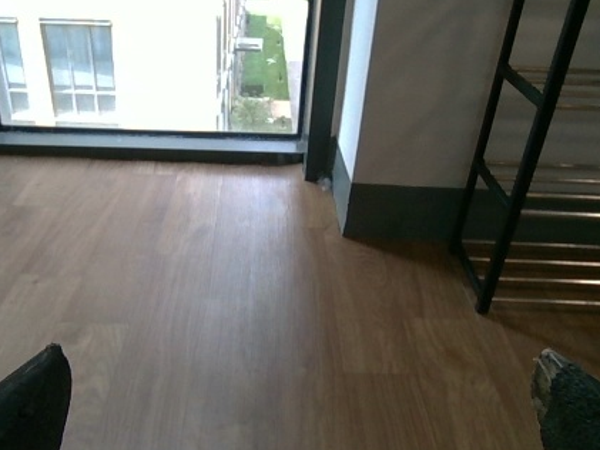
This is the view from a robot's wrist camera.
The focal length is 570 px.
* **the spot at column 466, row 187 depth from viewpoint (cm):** 106.0
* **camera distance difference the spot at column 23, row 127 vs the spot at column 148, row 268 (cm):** 57.0
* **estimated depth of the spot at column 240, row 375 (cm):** 75.5
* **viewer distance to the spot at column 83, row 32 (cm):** 144.4
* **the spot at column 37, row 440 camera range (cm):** 8.1
